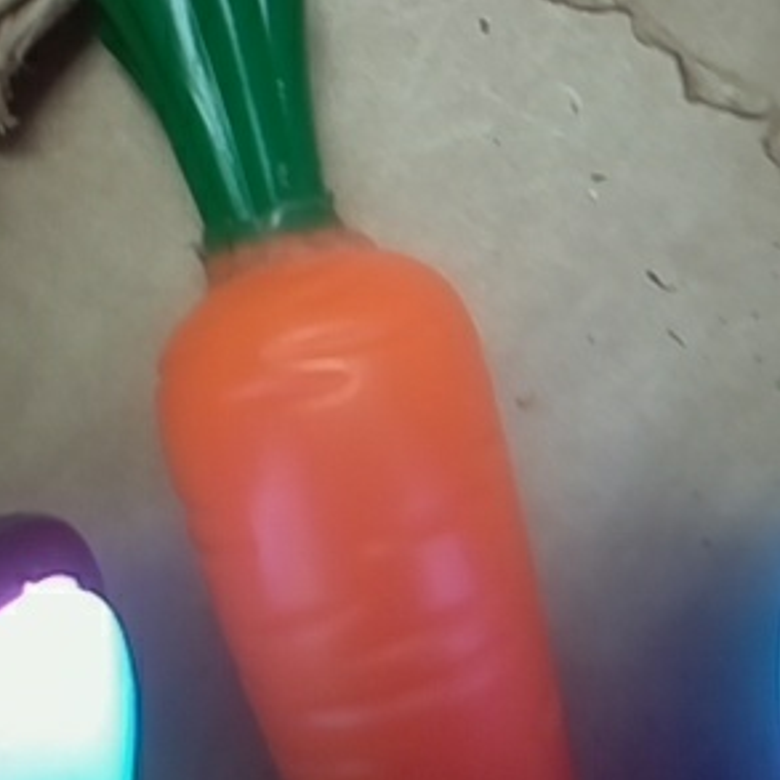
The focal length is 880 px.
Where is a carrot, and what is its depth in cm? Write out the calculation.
Pixel: (331, 437)
Opposite edges: (163, 447), (486, 366)
Apparent span = √((486 - 163)² + (447 - 366)²) = 333 px
Physical span ≈ 2.8 cm
Distance from the camera = focal length × physical span / apparent span = 880 × 2.8 / 333 = 7.4 cm
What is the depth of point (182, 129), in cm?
7.7
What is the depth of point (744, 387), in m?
0.09
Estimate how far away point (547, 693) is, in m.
0.07
